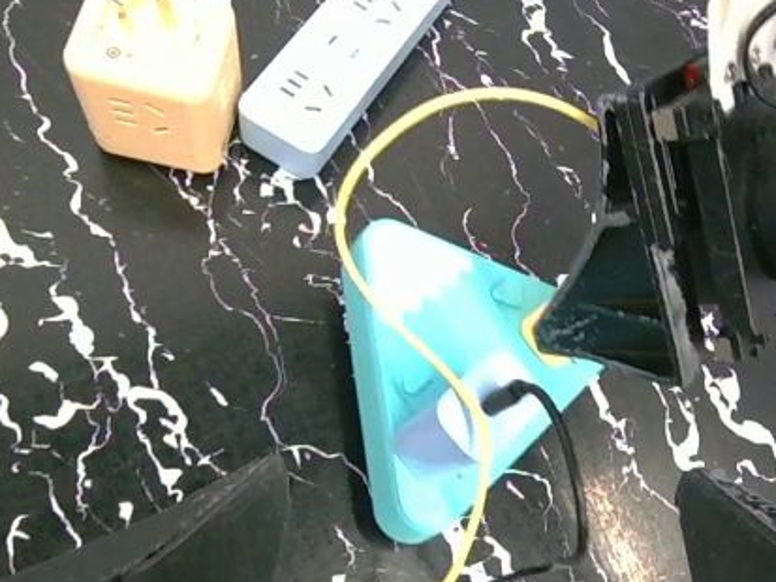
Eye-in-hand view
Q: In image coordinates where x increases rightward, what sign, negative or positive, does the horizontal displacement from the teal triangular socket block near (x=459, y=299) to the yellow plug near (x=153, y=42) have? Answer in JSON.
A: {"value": "negative"}
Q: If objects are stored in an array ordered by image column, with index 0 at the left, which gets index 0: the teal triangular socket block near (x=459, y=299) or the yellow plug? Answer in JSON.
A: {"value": "the yellow plug"}
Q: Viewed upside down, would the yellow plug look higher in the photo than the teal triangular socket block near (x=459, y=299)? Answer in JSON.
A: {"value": "no"}
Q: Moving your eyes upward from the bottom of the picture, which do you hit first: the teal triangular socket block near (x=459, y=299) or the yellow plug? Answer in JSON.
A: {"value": "the teal triangular socket block"}
